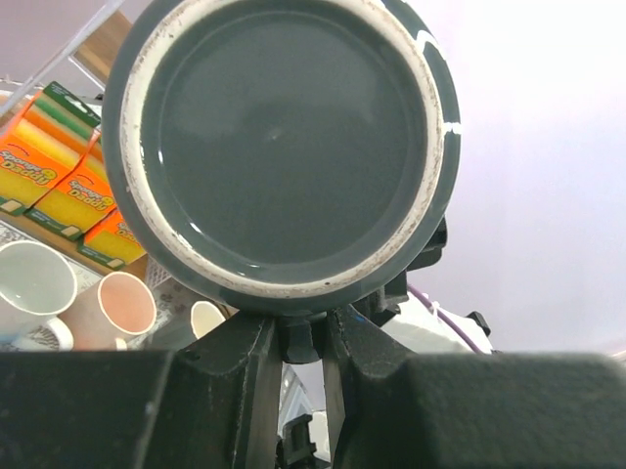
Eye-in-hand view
lens-to-spot at pixel 226,191 distance: 89 mm
the spot at pixel 315,447 range from camera: 584 mm
foreground pick, the spot at pixel 612,344 vs the spot at pixel 382,68: the spot at pixel 382,68
extra depth of the spot at pixel 73,99 over the spot at pixel 401,342: 62 mm
